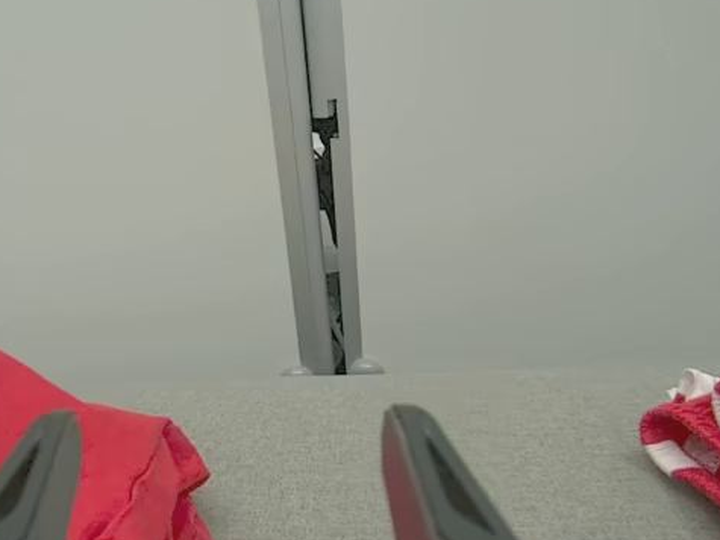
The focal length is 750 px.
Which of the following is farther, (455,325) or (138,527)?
(455,325)

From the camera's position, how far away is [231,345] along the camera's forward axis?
0.778 metres

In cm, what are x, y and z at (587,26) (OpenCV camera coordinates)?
(18.3, -20.0, 67.9)

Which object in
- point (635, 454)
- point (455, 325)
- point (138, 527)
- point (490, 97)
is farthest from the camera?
point (455, 325)

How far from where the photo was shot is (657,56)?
687 millimetres

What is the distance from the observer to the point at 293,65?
0.689 meters

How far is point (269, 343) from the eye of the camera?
77.9cm

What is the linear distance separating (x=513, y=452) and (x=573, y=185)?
40.0 centimetres

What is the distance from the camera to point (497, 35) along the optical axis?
68.1 cm

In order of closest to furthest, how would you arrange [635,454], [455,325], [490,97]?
[635,454], [490,97], [455,325]

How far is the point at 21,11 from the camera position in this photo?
660 millimetres

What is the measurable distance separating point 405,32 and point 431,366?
32.4 cm

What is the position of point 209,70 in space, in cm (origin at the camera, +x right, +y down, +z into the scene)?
(-13.7, -18.0, 68.2)

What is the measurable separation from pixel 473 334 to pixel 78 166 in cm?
42.3

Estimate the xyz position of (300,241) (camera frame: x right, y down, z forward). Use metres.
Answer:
(-0.060, -0.027, 0.745)

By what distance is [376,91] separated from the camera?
0.698 metres

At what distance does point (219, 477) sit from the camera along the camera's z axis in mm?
361

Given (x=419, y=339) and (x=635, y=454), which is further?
(x=419, y=339)

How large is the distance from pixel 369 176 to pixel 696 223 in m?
0.291

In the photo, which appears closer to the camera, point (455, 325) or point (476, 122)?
point (476, 122)

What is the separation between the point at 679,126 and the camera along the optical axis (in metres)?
0.708

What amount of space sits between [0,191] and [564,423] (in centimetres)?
57.9

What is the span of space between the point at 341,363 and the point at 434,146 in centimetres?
24.5
